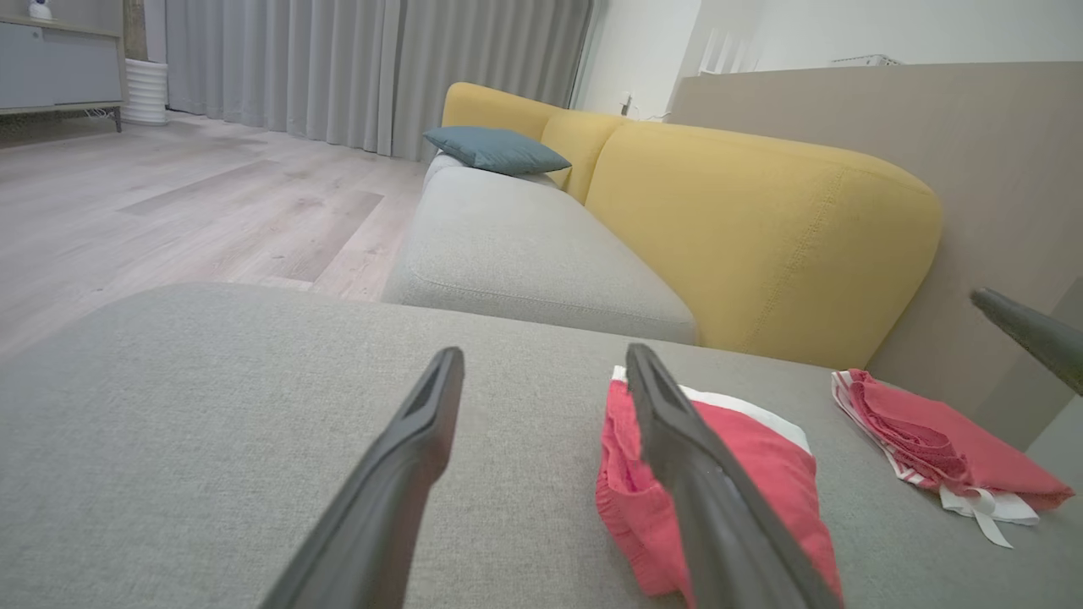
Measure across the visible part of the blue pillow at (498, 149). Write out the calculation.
True size ~ 65.2 cm
Opposite edges: (424, 134), (570, 165)
Apparent size = sqrt((570 - 424)**2 + (165 - 134)**2) = 149 px
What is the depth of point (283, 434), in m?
0.259
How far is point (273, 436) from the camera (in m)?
0.256
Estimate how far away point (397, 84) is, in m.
3.231
